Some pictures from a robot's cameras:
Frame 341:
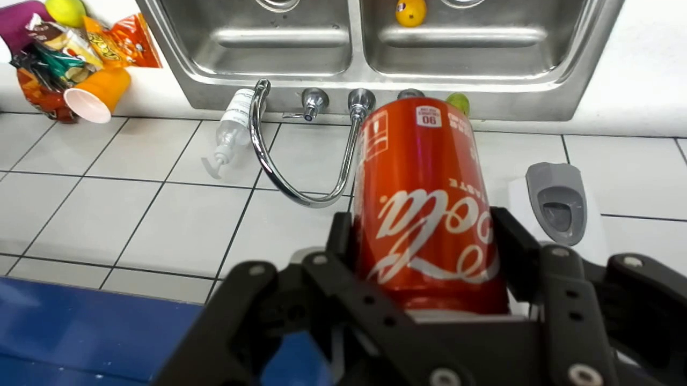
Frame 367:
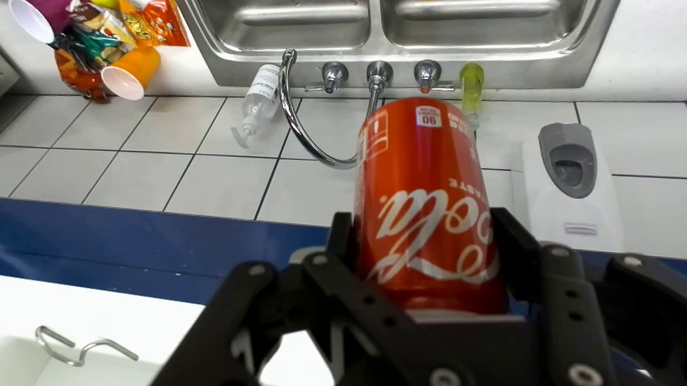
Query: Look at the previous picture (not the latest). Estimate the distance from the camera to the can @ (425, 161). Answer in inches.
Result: 5.8 inches
